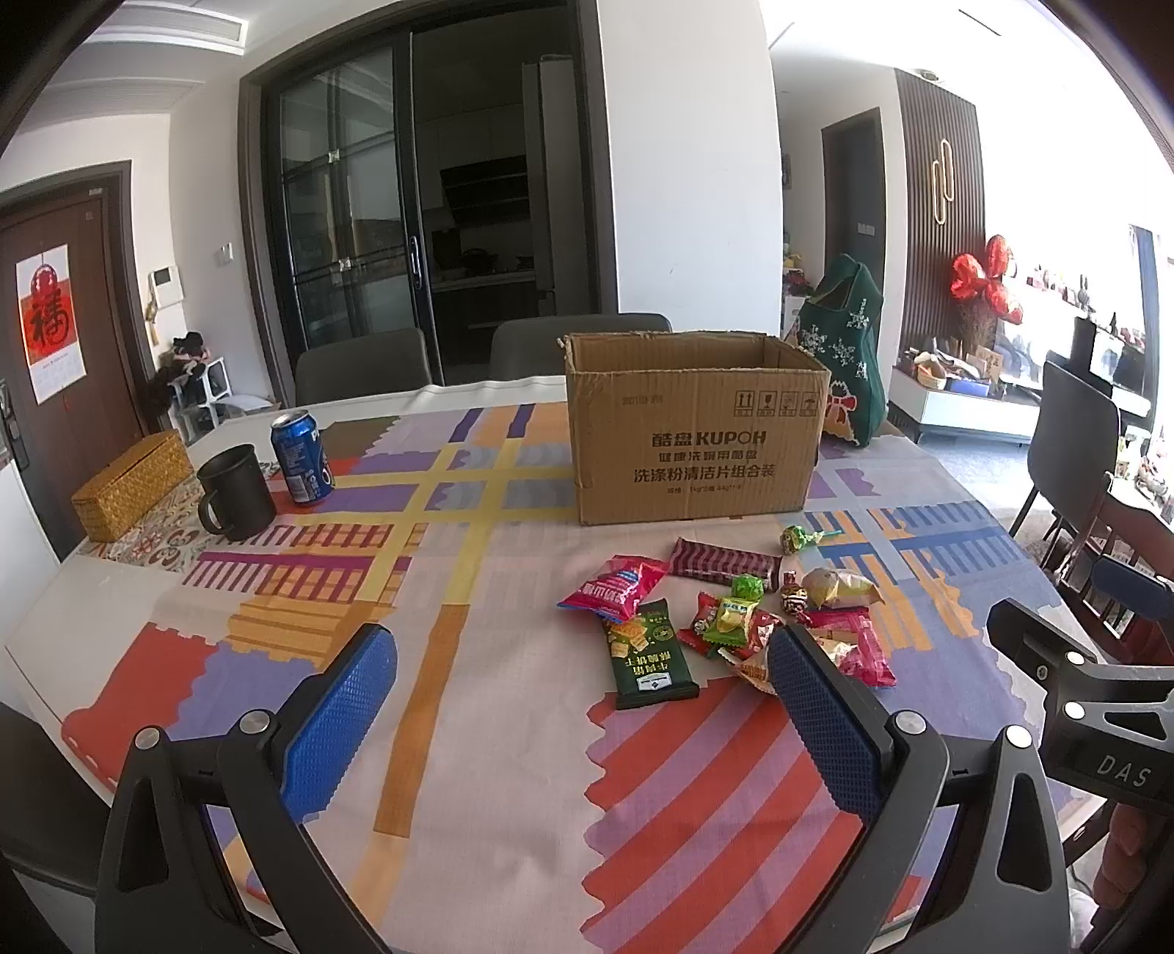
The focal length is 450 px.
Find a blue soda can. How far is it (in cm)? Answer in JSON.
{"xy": [295, 435], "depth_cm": 44.8}
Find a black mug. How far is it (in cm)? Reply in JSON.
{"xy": [238, 508], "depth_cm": 42.0}
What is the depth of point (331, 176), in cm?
127.2
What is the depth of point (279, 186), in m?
1.250
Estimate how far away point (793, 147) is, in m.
2.728
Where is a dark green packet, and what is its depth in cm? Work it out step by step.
Pixel: (650, 667)
Endpoints: (612, 659), (681, 648)
Size in pixels = √((681 − 612)² + (659 − 648)²) = 70 px
True size ≈ 4.6 cm
Distance = focal length × true size ÷ size in pixels = 450 × 4.6 ÷ 70 = 29.6 cm
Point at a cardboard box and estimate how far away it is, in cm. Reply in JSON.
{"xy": [687, 425], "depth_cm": 36.2}
